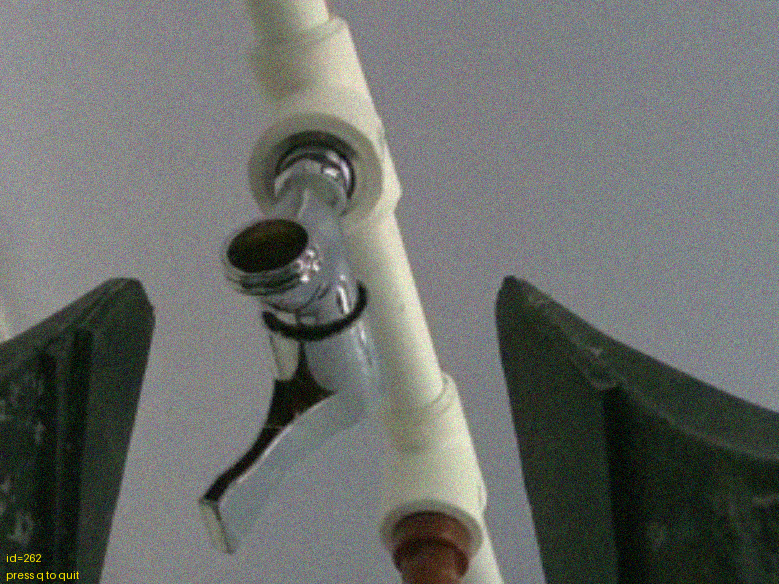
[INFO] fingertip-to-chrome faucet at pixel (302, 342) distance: 2.2 centimeters
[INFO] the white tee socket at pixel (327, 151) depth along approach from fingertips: 5.1 centimeters
